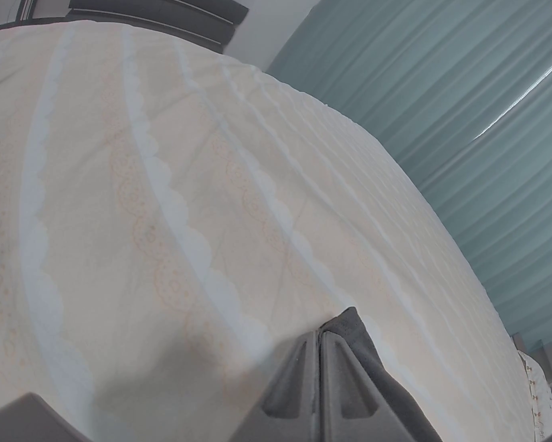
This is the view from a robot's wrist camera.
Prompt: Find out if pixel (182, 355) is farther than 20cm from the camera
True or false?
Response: False

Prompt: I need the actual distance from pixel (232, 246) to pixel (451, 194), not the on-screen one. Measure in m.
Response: About 1.354m

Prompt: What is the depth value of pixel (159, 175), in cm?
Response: About 12.7cm

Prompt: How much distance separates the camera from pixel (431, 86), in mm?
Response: About 920mm

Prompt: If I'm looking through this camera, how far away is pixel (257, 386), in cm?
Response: About 8.1cm

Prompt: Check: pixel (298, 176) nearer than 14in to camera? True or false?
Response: True

